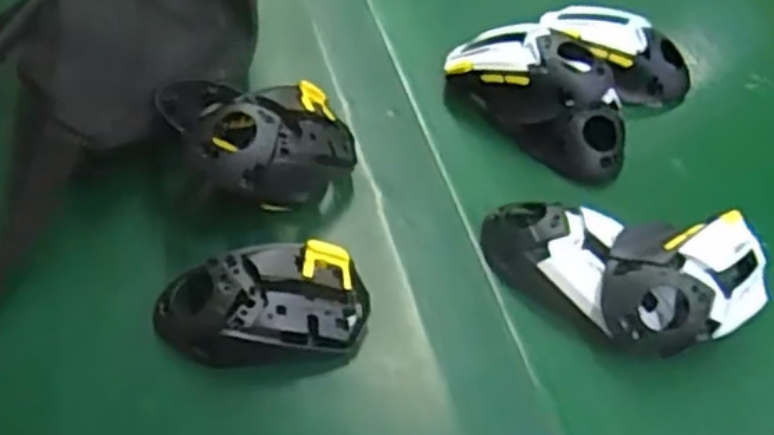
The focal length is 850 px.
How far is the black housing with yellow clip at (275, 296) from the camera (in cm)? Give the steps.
Edges: (153, 310), (370, 299)
Actual size ≈ 12.4 cm
Size in the image = √((370 - 153)² + (310 - 299)²) = 217 px
Distance = focal length · actual size / size in the image = 850 · 12.4 / 217 = 48.6 cm
